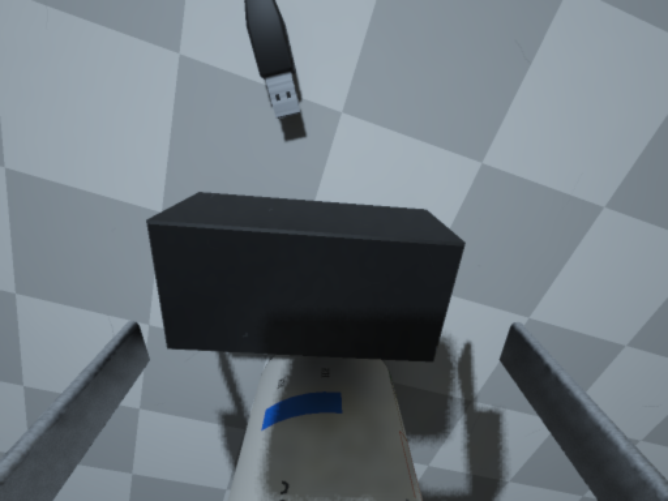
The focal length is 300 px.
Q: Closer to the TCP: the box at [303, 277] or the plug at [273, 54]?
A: The box.
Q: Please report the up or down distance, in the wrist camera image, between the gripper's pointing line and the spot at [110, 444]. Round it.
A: 0.10 meters down.
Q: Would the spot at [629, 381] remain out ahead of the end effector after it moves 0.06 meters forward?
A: No.
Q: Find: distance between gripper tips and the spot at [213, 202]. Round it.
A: 0.06 meters.
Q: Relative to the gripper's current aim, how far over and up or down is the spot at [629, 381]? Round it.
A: 0.16 meters to the right; 0.06 meters down.
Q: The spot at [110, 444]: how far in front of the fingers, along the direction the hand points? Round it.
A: 0.04 meters.
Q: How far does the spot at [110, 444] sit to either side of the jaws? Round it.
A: 0.12 meters to the left.
